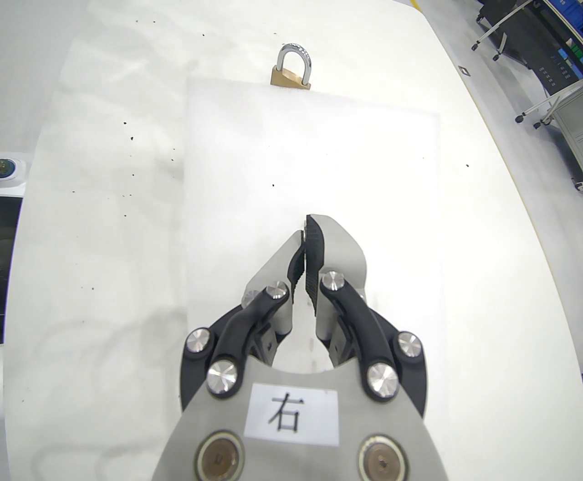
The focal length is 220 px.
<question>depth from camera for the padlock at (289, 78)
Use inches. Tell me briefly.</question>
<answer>From the viewpoint of this photo, the padlock at (289, 78) is 9.1 in away.</answer>
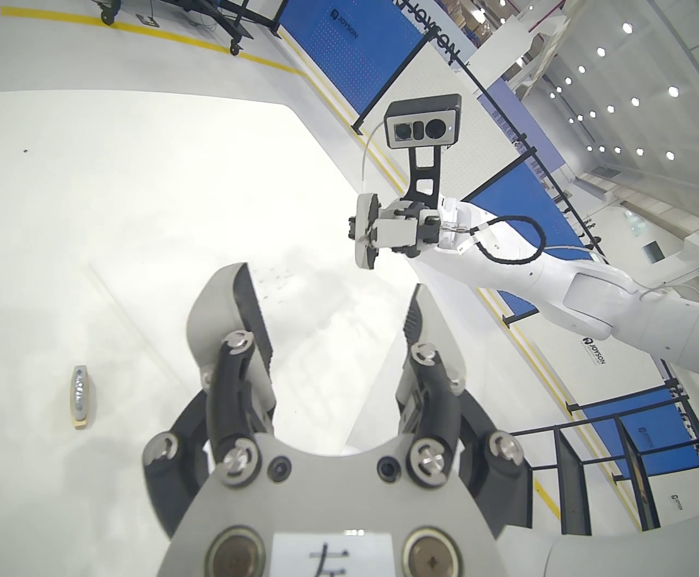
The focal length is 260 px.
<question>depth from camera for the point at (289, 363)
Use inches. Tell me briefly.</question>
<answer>From the viewpoint of this photo, the point at (289, 363) is 13.8 in away.</answer>
